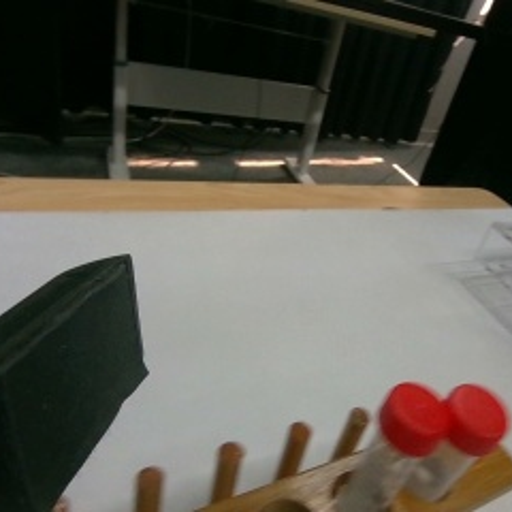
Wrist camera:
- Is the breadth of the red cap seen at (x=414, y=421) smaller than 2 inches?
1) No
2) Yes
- 2)
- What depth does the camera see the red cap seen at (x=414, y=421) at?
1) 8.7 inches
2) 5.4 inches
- 2)
